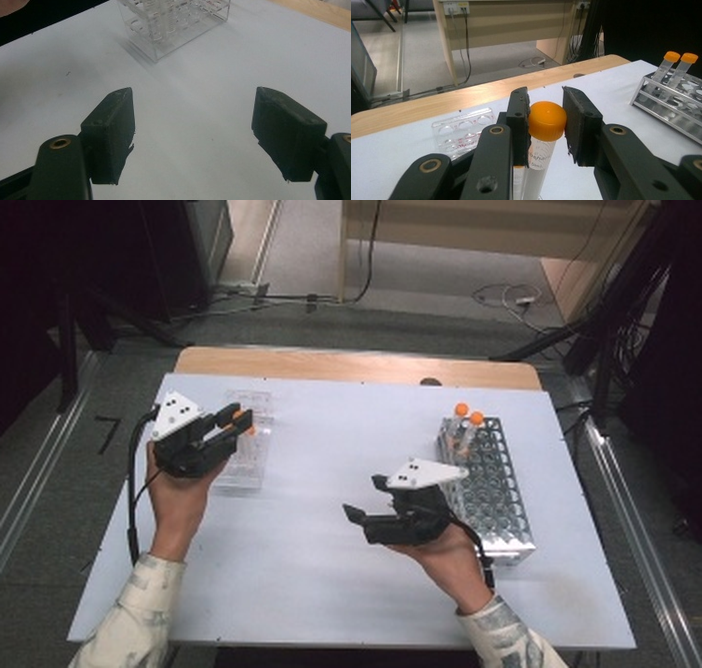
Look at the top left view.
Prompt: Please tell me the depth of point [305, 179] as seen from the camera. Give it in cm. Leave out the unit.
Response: 7.5

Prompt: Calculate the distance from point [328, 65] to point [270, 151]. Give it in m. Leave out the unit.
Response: 0.257

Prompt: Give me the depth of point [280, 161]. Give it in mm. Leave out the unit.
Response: 81

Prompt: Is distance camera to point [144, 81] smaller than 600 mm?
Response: Yes

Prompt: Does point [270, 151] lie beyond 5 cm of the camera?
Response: Yes

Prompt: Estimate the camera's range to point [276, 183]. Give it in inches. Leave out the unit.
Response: 7.4

